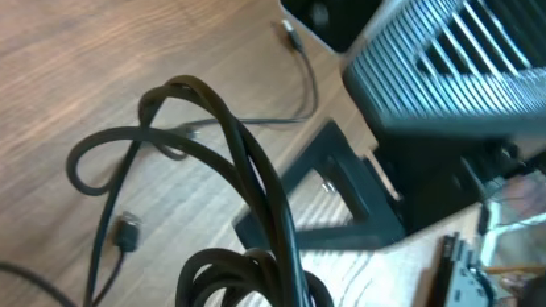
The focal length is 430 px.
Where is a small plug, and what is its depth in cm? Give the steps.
Location: (125, 233)
Edges: (126, 212), (126, 252)
Size in the image = 252 - 212 = 40 px
Actual size ≈ 2.6 cm
Distance = focal length · actual size / size in the image = 430 · 2.6 / 40 = 27.9 cm
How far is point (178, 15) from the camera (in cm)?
34.9
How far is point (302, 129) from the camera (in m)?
0.410
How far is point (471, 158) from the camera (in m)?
0.165
